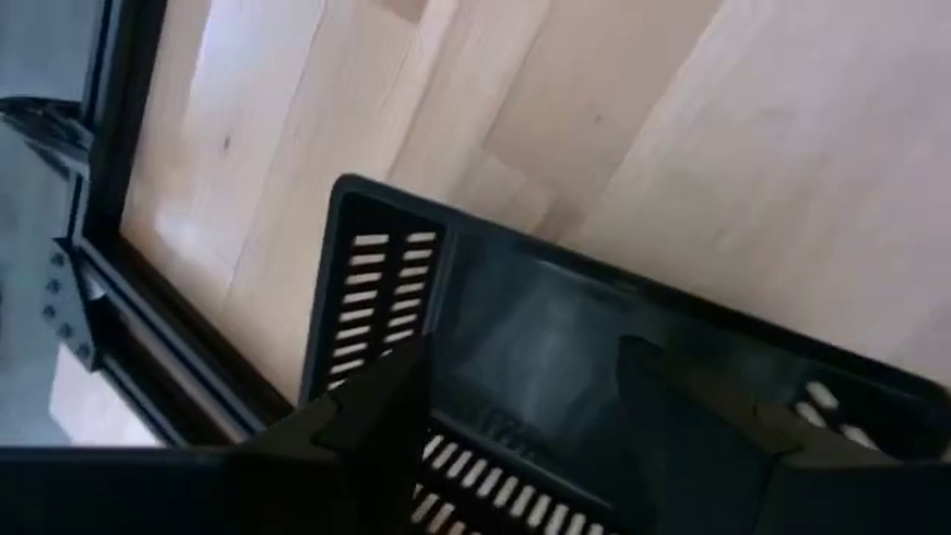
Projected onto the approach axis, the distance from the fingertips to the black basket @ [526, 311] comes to 0.064 m.
